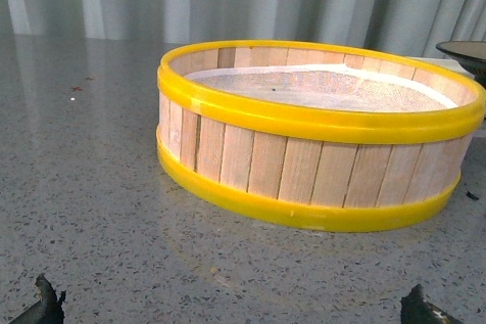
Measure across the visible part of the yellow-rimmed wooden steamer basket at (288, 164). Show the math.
Physical size ≈ 18.5 cm
Edges: (160, 119), (464, 152)
Apparent size = √((464 − 160)² + (152 − 119)²) = 306 px
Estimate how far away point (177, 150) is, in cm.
26.1
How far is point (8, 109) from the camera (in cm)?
39.0
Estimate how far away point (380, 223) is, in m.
0.229
